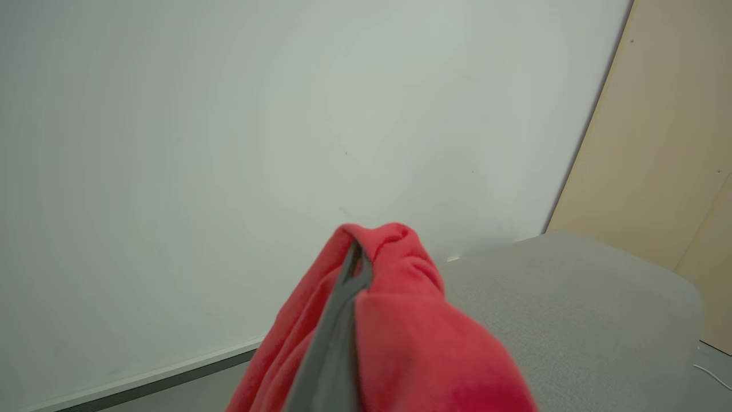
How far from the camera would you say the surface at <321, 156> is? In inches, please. 26.6 inches.
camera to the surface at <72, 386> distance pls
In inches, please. 21.7 inches.
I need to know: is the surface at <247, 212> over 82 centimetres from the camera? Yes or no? No.
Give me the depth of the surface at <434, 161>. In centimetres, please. 88.8 centimetres.
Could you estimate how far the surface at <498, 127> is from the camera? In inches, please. 39.3 inches.
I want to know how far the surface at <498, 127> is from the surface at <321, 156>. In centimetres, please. 69.1 centimetres.
